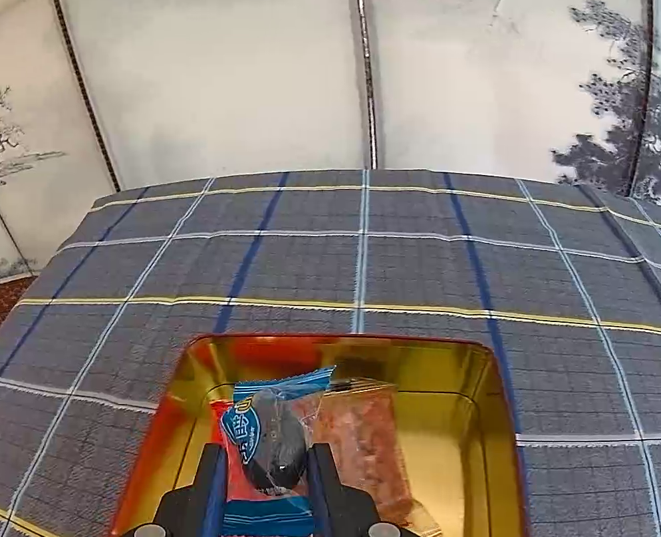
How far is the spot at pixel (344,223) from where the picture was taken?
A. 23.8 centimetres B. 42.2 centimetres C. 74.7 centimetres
B. 42.2 centimetres
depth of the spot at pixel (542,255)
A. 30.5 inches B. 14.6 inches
B. 14.6 inches
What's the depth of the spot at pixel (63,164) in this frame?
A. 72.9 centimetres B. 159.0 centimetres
A. 72.9 centimetres
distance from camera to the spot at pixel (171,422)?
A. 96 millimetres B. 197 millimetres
B. 197 millimetres
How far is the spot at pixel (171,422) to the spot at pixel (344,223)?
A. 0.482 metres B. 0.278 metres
B. 0.278 metres
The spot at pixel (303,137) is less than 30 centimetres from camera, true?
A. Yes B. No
B. No
